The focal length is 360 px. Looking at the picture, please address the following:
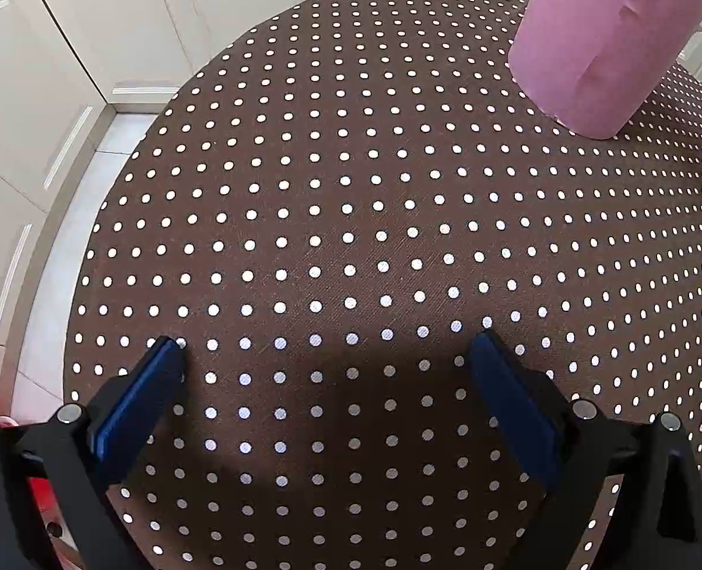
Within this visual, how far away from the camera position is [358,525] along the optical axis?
0.330 feet

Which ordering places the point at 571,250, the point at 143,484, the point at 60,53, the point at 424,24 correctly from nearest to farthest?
the point at 143,484, the point at 571,250, the point at 424,24, the point at 60,53

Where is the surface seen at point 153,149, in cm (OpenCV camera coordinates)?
(-9.0, -6.0, 13.7)

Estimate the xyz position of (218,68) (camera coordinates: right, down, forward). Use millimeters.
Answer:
(-67, -109, 150)

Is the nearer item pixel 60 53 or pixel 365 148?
pixel 365 148

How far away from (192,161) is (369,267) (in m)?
0.087

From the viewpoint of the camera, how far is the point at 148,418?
0.086 metres

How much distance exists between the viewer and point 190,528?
97 millimetres

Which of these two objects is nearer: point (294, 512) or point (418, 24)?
point (294, 512)

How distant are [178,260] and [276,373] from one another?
2.20 inches

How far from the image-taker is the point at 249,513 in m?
0.101

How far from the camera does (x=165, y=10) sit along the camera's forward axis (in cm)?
53.5

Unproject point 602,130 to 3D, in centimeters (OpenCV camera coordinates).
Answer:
(13.2, -7.3, 13.9)

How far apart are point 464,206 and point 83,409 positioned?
0.141 m

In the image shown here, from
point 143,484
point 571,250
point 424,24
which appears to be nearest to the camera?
point 143,484

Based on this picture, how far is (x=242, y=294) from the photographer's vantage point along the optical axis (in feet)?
0.397

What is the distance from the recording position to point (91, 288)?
4.71 inches

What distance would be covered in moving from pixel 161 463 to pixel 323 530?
6.0 centimetres

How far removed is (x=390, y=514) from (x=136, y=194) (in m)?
0.159

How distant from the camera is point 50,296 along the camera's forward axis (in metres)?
0.761

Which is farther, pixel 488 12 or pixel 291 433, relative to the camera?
pixel 488 12

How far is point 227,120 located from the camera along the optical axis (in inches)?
5.53
